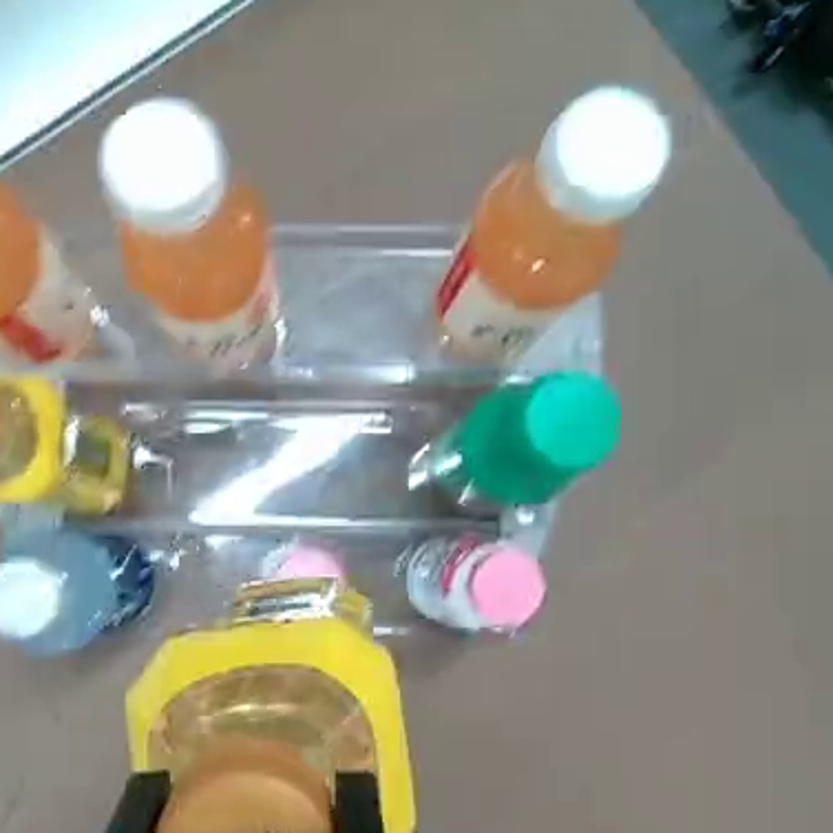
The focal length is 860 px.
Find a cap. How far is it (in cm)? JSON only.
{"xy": [162, 162], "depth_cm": 27.9}
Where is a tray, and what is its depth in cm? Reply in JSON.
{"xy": [290, 449], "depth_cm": 59.3}
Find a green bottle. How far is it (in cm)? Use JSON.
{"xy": [531, 436], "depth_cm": 36.3}
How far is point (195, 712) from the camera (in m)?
0.16
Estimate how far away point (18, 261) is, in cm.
35.8
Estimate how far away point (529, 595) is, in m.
0.46
